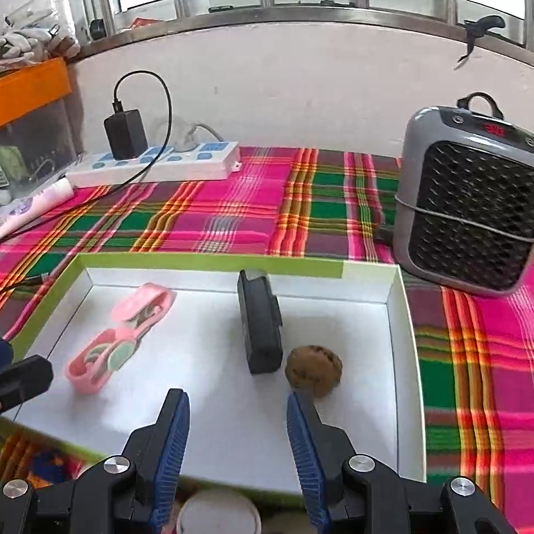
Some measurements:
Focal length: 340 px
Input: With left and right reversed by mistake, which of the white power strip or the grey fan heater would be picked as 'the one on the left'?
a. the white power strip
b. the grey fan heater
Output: b
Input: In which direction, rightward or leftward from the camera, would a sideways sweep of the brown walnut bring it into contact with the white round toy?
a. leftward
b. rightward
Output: a
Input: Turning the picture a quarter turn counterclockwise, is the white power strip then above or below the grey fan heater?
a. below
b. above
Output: a
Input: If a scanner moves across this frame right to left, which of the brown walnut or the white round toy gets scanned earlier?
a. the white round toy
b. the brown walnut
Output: b
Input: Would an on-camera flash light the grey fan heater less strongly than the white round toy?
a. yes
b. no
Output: a
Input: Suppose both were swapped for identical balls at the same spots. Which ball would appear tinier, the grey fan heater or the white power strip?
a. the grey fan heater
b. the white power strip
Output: b
